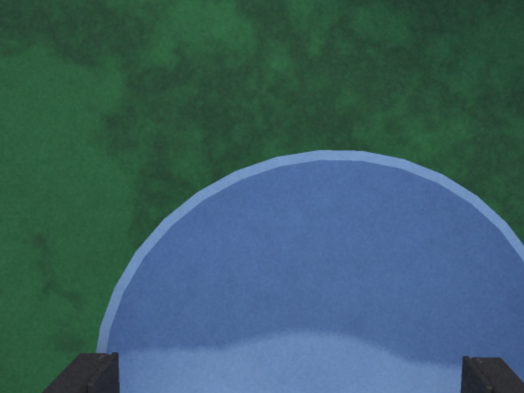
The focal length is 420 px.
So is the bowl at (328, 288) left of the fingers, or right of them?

right

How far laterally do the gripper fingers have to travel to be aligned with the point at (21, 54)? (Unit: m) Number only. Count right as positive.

-0.105

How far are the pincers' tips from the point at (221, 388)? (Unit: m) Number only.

0.059

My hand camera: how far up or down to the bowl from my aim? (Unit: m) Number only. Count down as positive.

-0.011

